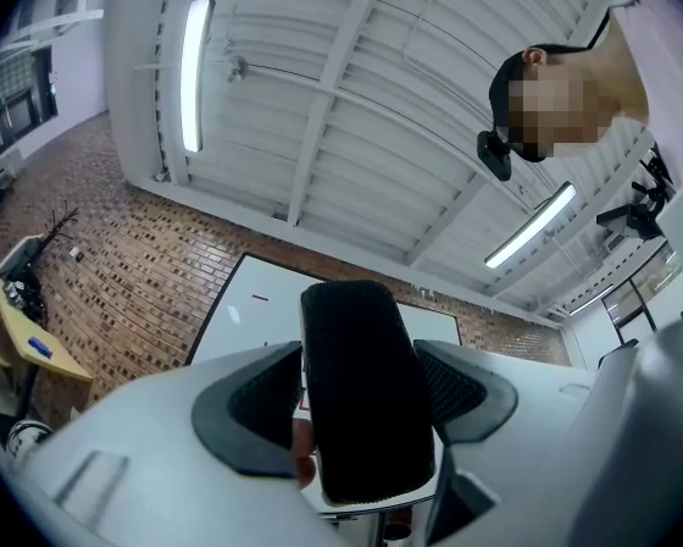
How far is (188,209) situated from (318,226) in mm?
1492

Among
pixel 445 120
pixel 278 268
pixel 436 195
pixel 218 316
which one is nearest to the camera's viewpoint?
pixel 218 316

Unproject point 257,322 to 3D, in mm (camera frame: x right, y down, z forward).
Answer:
(-307, 184, 649)

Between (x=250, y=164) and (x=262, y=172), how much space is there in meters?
0.159

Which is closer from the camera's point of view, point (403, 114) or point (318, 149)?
point (403, 114)

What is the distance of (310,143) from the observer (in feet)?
4.142

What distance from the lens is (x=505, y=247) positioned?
1486 millimetres

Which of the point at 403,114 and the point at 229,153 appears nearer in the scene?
the point at 403,114

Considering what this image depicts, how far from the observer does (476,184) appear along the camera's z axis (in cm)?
136.0

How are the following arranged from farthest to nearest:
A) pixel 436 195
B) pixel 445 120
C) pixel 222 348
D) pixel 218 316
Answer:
pixel 436 195, pixel 445 120, pixel 218 316, pixel 222 348

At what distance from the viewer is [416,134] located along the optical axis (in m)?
1.217

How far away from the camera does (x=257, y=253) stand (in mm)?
1630

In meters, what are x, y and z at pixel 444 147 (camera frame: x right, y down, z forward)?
(0.806, -0.991, 1.122)

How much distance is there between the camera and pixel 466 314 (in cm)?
208.6

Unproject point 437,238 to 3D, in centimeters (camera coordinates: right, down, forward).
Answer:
(105.1, -37.2, 183.7)

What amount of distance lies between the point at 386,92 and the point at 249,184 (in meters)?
1.661

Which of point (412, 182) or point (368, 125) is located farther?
point (412, 182)

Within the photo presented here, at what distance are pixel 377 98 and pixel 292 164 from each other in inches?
38.77

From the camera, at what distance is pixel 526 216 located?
1531 mm

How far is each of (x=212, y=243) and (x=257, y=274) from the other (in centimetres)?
116.1

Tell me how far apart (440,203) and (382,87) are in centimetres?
123.7

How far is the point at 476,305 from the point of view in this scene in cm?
226.6

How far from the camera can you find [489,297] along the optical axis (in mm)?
2547
